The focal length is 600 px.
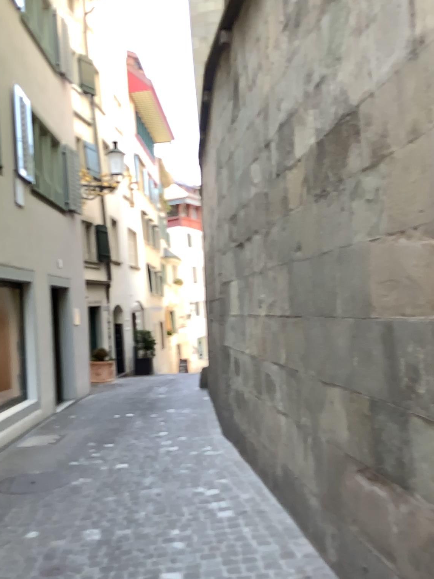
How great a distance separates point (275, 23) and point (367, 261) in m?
2.25

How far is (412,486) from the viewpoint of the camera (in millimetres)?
2375

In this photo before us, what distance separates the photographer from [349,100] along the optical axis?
9.35 ft

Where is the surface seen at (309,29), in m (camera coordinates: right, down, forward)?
(0.52, -1.47, 3.38)

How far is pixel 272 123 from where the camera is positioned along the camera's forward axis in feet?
14.0

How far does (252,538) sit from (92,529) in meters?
1.15

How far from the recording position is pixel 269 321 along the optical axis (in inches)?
178

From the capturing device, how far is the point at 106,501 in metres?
4.77

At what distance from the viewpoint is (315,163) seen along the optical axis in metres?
3.40

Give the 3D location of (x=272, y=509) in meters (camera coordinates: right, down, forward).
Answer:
(0.39, 1.54, 4.27)

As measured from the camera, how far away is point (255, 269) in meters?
4.91

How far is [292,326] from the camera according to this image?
3.95 m

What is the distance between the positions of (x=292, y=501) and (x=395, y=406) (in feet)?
6.06

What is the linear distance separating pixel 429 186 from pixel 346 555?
75.8 inches

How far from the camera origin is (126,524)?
13.9ft

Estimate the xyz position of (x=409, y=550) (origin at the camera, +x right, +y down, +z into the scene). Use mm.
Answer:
(753, 1017, 2408)

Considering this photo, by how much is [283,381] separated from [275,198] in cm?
128

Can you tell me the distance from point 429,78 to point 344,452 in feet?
6.08
